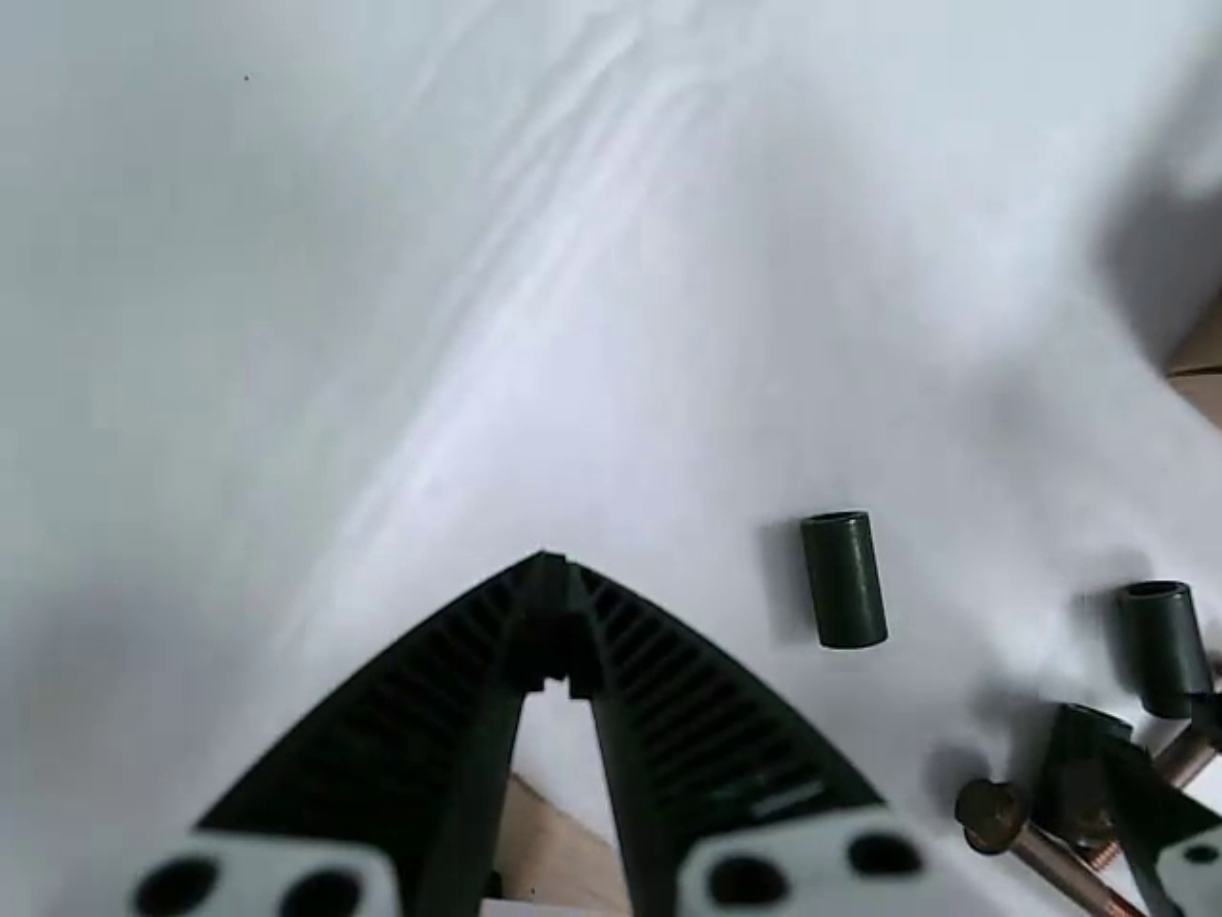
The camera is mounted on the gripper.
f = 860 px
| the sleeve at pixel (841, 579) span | 36 mm |
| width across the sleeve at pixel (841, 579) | 17 mm |
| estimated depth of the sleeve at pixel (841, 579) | 222 mm |
